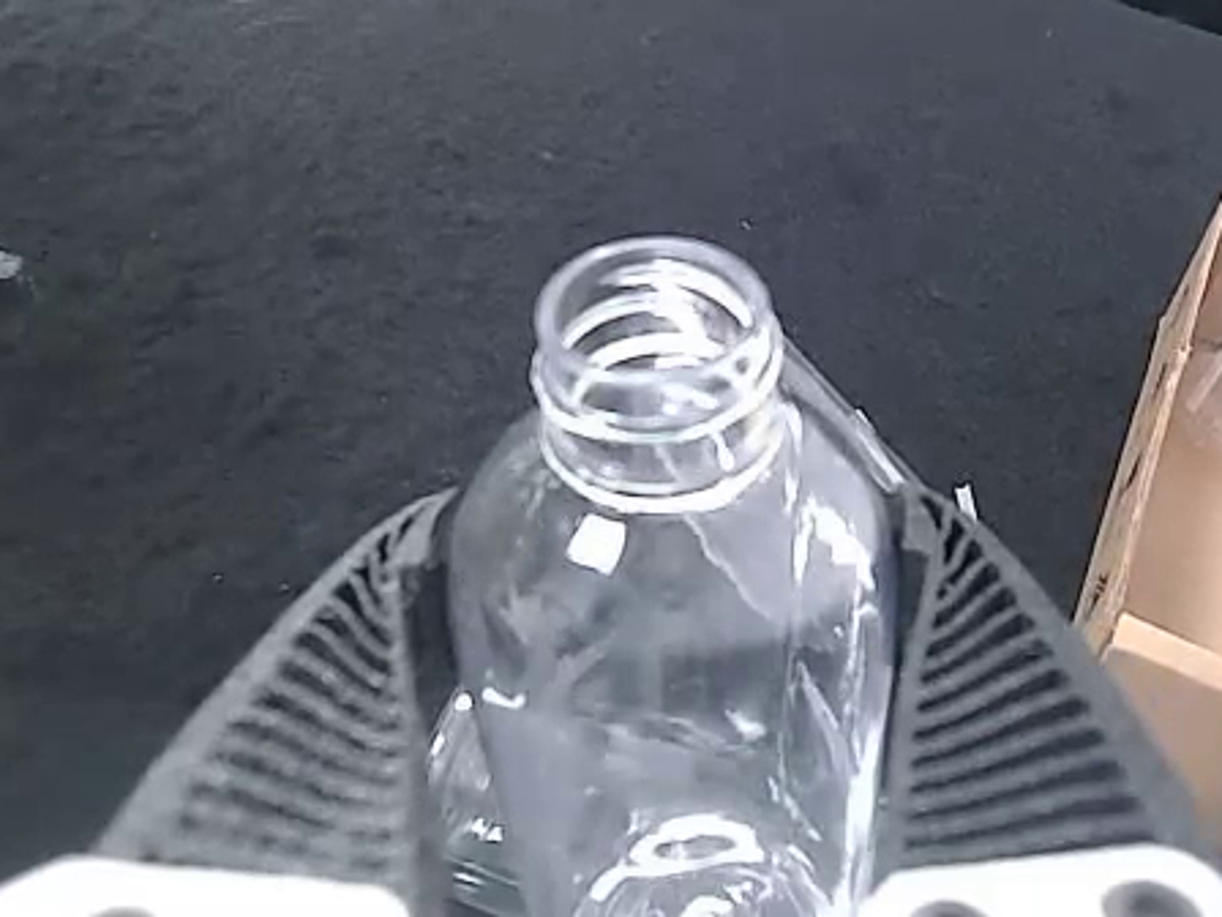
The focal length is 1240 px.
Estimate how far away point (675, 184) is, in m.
0.44
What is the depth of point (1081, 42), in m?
0.52
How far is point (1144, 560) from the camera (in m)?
0.34
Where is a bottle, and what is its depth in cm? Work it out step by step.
Position in the image: (672, 547)
Endpoints: (451, 605), (890, 605)
Size in the image = 890 - 451 = 439 px
Physical size ≈ 4.1 cm
Depth = focal length * physical size / size in the image = 1240 * 4.1 / 439 = 11.6 cm
